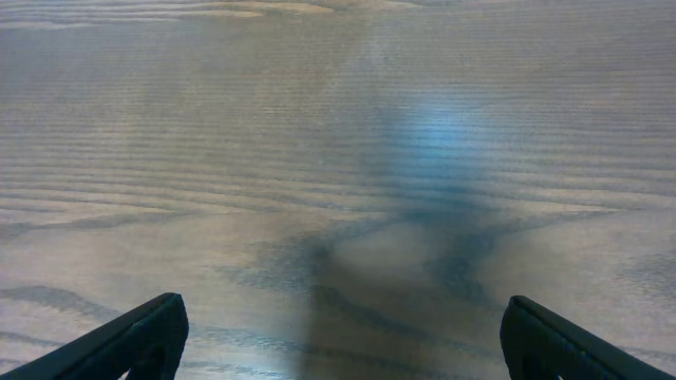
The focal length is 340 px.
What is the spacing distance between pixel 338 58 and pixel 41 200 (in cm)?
23.6

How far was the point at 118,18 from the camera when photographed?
0.311 m

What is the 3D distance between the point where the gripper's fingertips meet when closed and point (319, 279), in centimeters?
10.4

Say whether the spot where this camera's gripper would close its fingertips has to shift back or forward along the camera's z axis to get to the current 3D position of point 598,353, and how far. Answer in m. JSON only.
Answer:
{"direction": "back", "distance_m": 0.033}

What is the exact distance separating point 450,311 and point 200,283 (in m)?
0.144

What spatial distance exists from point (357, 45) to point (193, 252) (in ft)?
0.632

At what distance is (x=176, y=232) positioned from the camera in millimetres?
218

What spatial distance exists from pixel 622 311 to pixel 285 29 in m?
0.295

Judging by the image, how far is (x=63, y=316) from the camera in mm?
203

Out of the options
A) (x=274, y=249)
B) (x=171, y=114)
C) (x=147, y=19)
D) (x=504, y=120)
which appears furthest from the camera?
(x=147, y=19)

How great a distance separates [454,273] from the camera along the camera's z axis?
191 millimetres

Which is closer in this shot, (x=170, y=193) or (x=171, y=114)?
(x=170, y=193)

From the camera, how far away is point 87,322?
20.0 centimetres

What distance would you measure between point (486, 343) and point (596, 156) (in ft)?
0.443

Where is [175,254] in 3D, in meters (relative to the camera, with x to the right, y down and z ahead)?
(-0.103, 0.040, 0.212)

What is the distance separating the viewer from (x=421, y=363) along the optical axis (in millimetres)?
175

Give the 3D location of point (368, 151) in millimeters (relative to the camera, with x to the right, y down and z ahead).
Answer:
(18, -26, 228)

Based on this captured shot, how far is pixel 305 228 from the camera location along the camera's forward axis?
21.1 cm

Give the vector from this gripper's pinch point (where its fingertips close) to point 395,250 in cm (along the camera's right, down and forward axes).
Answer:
(3.3, 0.1, 10.4)

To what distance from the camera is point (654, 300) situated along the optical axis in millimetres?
175

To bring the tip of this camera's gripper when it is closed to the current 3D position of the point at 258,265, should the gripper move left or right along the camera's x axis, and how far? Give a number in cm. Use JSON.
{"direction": "left", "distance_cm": 4.8}

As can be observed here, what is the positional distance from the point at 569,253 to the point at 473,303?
6.2 centimetres

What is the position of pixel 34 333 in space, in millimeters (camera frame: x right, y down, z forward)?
(-181, 84, 201)

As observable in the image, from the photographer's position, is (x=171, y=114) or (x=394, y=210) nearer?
(x=394, y=210)

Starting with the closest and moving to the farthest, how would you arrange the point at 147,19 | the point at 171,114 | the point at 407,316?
the point at 407,316, the point at 171,114, the point at 147,19

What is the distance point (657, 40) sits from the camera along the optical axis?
24.2 cm
